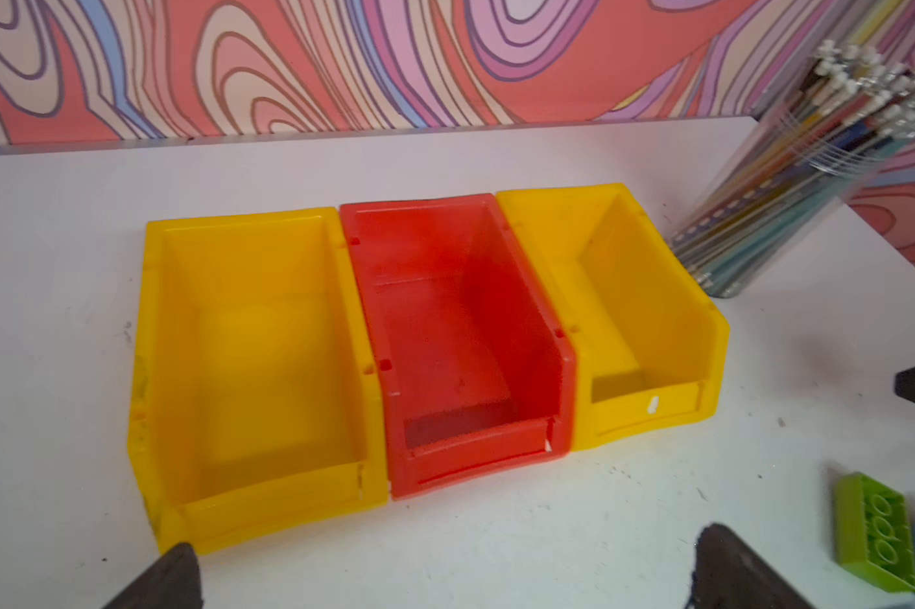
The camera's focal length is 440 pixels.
If this photo were printed as a transparency, would the green brick located at (871, 546) appear on the left or right when viewed face-down?
A: right
B: left
B
A vertical line starts at the photo's centre and slides sideways. To cross the yellow container located at (258, 427) before reaching a side edge, which way should it slide, left or right?
A: left
B: right
A
